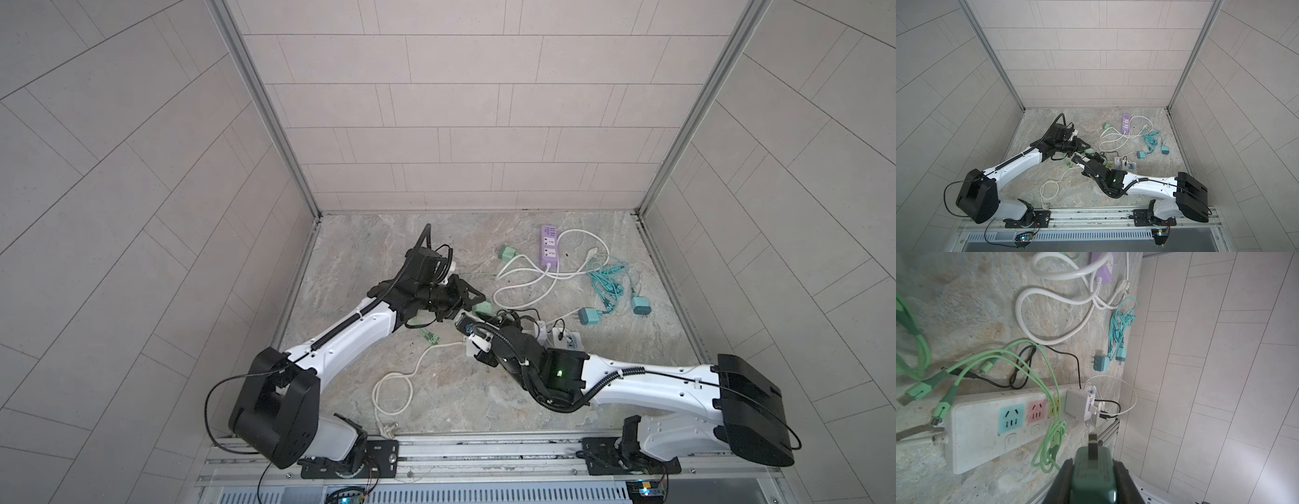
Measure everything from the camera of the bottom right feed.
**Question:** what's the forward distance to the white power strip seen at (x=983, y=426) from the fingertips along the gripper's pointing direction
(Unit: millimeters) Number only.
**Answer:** 70

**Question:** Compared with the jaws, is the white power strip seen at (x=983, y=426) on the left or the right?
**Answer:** left

